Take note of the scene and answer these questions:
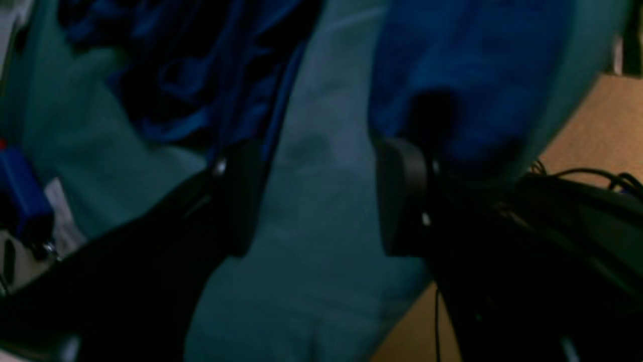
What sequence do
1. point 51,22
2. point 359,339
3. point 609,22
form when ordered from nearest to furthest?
point 609,22 → point 359,339 → point 51,22

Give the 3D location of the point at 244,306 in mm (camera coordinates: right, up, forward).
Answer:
(-80, -120, 267)

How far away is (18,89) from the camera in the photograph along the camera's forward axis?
37.4cm

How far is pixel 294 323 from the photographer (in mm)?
244

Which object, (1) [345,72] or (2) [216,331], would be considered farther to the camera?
(2) [216,331]

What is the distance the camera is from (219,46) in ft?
0.72

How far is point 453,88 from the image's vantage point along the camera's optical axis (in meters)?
0.16

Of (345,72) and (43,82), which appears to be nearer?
(345,72)

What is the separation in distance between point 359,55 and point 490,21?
80 millimetres

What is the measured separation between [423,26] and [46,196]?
0.51 metres

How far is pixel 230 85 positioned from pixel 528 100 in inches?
8.13

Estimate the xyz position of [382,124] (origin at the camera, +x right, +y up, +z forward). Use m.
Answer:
(0.036, 0.039, 0.179)

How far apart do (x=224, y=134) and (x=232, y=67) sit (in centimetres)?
5.5

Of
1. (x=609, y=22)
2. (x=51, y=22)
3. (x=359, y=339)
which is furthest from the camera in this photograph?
(x=51, y=22)

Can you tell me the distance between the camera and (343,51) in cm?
19.8

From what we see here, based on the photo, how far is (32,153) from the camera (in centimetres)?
37.8

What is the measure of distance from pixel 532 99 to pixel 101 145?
40.6 cm

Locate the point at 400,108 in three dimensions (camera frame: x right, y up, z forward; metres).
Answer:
(0.046, 0.047, 0.171)

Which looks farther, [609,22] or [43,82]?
[43,82]

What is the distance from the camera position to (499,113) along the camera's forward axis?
0.499 feet

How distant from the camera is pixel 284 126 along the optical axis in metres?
0.23

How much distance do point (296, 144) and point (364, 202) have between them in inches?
2.86

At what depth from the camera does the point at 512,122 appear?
0.498 feet
